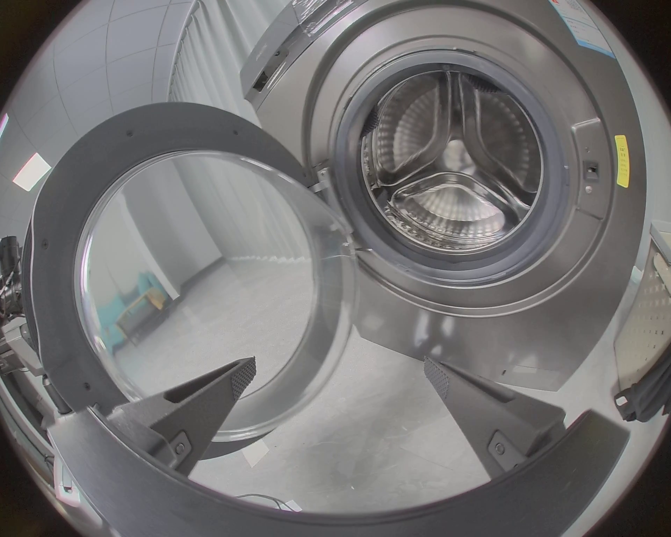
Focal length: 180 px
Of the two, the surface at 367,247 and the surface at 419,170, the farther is the surface at 419,170.
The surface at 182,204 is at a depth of 8 ft.
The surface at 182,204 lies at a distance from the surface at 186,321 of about 7 ft.
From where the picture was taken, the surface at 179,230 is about 8 ft away.
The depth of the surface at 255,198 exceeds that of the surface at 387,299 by 3 ft.
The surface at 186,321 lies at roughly 4 ft from the camera.
